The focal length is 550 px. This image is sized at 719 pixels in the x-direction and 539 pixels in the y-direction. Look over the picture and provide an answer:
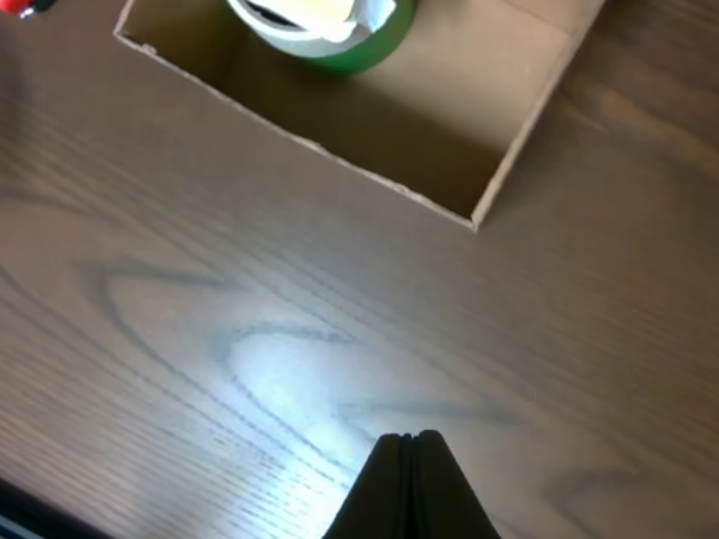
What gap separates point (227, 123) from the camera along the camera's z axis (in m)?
0.358

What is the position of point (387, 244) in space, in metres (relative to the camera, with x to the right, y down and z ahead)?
(0.018, -0.016, 0.342)

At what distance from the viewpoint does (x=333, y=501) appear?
35.8cm

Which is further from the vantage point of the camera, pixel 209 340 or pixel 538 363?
pixel 209 340

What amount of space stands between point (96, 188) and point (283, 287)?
0.143m

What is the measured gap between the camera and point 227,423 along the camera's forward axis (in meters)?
0.370

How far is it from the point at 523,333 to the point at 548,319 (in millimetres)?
17

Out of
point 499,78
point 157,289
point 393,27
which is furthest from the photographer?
point 157,289

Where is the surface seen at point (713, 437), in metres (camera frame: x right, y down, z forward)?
(0.213, 0.101, 0.307)

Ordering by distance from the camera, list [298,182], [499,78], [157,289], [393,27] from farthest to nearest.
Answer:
[157,289] → [298,182] → [499,78] → [393,27]

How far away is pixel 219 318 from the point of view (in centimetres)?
36.7

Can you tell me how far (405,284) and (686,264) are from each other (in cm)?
16.9

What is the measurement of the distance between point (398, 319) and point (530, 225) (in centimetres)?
10.0

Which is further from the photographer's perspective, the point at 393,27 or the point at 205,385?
the point at 205,385

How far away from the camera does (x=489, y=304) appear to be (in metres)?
0.331

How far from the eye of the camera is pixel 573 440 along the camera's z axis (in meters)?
0.324

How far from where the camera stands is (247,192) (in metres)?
0.358

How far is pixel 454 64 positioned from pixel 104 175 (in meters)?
0.239

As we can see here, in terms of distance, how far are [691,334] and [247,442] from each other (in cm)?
28.8

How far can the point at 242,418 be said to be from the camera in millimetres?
368

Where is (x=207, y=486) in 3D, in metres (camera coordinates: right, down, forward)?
(-0.101, 0.146, 0.376)

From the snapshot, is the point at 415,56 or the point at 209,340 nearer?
the point at 415,56

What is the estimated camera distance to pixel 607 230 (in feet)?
1.030
